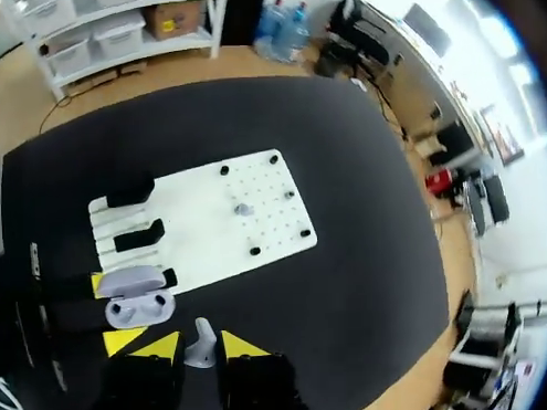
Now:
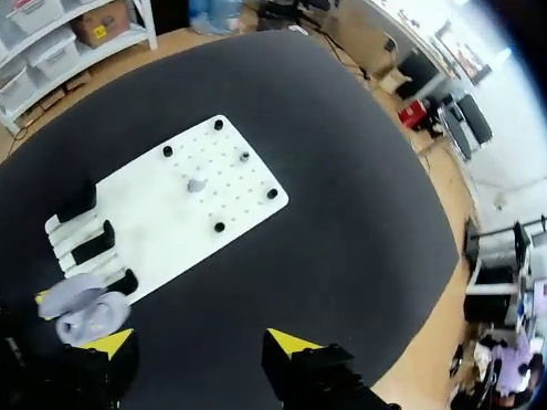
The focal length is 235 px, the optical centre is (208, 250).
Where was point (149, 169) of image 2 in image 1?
[204, 182]
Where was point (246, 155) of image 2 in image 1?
[292, 193]
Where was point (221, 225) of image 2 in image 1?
[257, 250]
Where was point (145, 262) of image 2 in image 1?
[182, 265]
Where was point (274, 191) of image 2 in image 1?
[307, 232]
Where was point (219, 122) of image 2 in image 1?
[275, 157]
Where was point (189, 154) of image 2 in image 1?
[242, 178]
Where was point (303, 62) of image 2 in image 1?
[355, 116]
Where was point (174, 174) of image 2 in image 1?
[225, 193]
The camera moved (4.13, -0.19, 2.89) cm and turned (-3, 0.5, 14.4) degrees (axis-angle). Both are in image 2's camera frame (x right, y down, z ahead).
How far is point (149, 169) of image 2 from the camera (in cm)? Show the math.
Same point in image 1: (204, 182)
Lens distortion: too large to triangulate
Depth ≈ 28.1 cm
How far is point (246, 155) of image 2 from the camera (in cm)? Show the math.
Same point in image 1: (292, 193)
Lens distortion: too large to triangulate
Depth ≈ 27.9 cm
